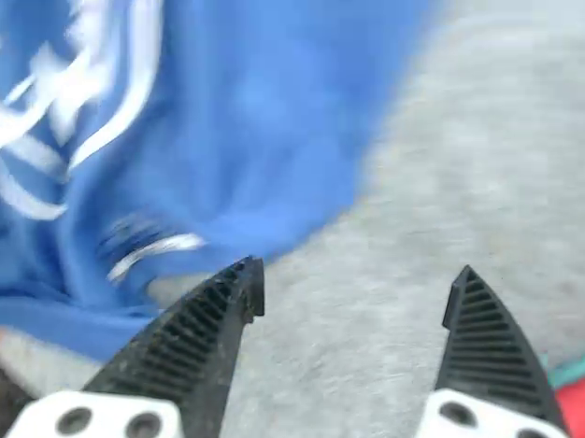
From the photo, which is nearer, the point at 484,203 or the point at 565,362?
the point at 484,203

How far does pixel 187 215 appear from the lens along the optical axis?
0.211m

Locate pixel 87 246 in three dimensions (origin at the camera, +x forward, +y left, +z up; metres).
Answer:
(0.215, 0.104, -0.014)

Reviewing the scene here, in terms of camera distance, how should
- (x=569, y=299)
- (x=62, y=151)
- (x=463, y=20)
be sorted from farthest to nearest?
(x=569, y=299) → (x=62, y=151) → (x=463, y=20)

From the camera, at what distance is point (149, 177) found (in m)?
0.205

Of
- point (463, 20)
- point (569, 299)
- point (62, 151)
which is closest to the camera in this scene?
point (463, 20)

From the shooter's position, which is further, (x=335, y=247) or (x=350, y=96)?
(x=335, y=247)

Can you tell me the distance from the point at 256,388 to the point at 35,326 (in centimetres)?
12.8

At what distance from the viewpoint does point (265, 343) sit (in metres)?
0.241

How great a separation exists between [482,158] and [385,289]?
0.082 meters

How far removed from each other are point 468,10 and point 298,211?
4.47 inches

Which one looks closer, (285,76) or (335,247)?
(285,76)

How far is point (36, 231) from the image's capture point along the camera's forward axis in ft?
0.698

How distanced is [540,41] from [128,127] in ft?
0.605

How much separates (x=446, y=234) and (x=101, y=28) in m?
0.185

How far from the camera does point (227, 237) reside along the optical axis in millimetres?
216

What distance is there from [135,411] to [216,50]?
0.152 meters

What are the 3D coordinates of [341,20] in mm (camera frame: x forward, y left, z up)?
(177, -20, 83)

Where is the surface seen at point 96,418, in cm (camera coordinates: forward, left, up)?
(7.1, 3.3, -3.3)

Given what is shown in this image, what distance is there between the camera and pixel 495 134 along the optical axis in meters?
0.196

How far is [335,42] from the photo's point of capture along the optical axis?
18.1 cm

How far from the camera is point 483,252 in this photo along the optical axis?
8.64 inches

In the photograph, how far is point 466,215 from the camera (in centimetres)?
21.2
